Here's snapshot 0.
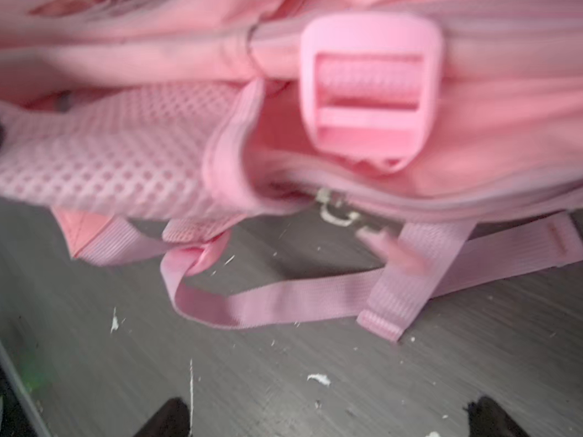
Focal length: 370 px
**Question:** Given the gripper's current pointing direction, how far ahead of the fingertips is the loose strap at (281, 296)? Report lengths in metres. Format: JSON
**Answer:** {"answer_m": 0.148}

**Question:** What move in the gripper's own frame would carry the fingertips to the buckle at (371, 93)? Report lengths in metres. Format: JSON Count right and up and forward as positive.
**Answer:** {"right_m": 0.003, "up_m": 0.068, "forward_m": 0.037}

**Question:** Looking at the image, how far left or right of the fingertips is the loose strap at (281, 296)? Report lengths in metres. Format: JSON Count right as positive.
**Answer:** {"right_m": -0.048}

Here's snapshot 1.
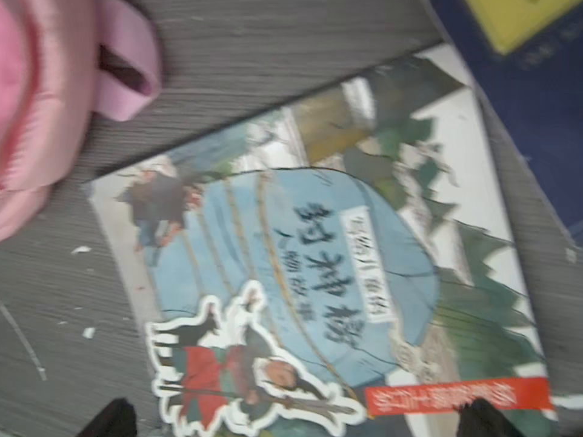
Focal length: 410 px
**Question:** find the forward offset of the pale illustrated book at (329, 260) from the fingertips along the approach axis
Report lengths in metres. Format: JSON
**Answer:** {"answer_m": 0.120}

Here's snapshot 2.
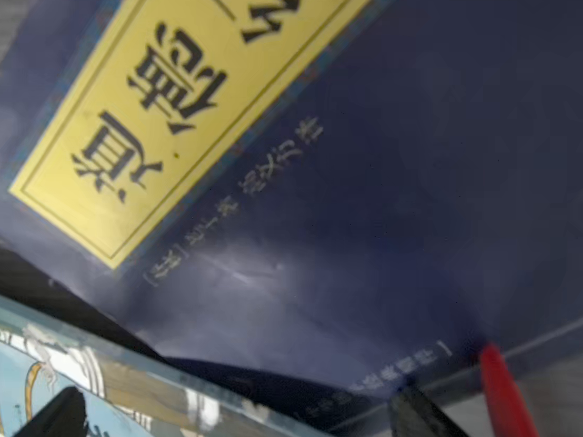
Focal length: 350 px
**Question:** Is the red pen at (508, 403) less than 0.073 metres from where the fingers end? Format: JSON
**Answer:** {"answer": true}

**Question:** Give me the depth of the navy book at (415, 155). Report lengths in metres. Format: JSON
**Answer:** {"answer_m": 0.074}

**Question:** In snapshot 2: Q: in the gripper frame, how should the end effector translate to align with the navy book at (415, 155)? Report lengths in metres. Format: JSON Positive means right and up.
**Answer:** {"right_m": 0.029, "up_m": 0.063}

